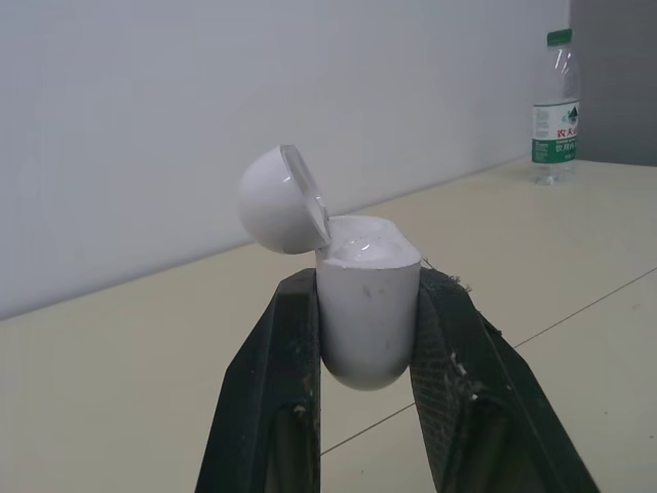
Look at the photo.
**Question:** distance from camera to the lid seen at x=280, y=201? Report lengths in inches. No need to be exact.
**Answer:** 3 inches

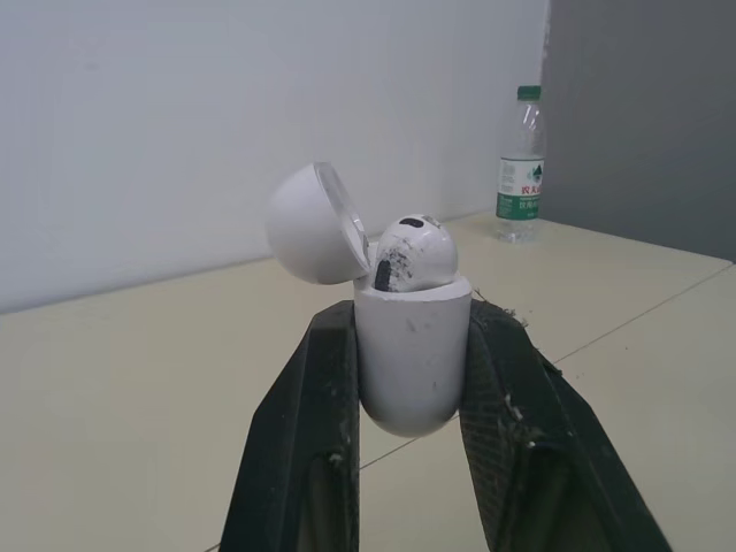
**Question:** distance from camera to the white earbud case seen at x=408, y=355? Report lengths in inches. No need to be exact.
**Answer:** 3 inches

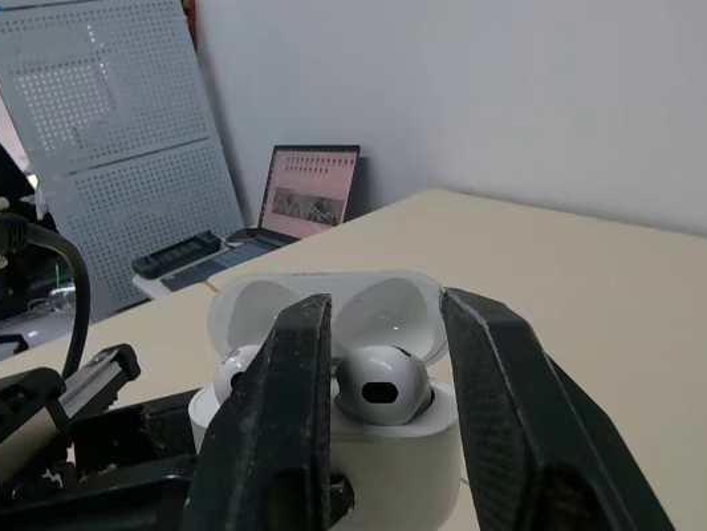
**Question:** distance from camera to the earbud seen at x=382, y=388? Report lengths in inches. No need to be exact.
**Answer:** 4 inches

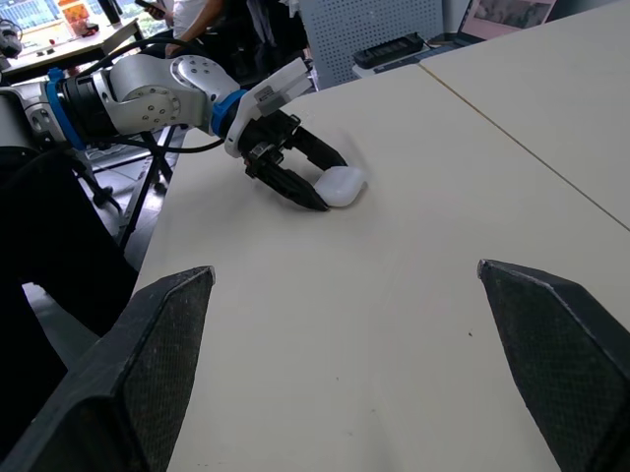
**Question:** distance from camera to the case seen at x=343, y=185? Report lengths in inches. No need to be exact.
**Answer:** 15 inches

